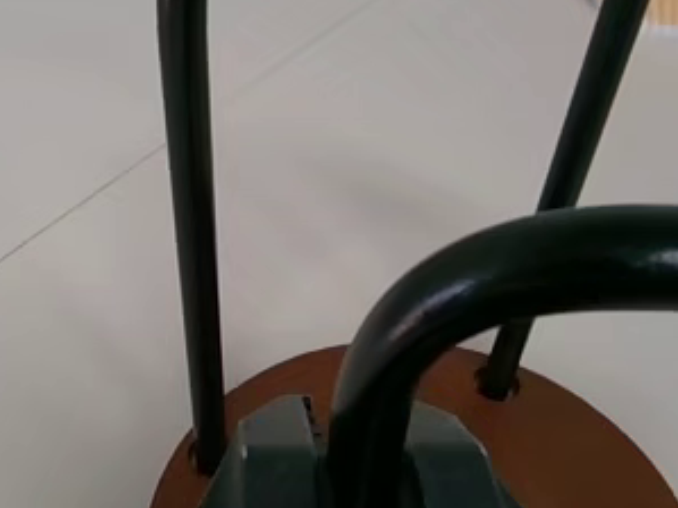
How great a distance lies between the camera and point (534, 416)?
17.7 centimetres

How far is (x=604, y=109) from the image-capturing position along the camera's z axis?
0.138 metres

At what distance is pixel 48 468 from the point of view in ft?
0.640

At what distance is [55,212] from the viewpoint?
10.30 inches

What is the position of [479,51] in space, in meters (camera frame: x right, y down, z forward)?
(0.048, -0.070, 0.329)

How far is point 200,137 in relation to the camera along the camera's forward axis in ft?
0.353

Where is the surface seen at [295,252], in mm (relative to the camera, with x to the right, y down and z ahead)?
(-12, 0, 249)

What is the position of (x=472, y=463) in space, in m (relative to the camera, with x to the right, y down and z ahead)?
(0.011, 0.018, 0.076)

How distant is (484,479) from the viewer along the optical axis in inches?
2.91

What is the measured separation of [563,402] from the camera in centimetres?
18.0

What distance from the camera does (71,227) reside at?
0.257m

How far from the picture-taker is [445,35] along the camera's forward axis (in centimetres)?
33.7
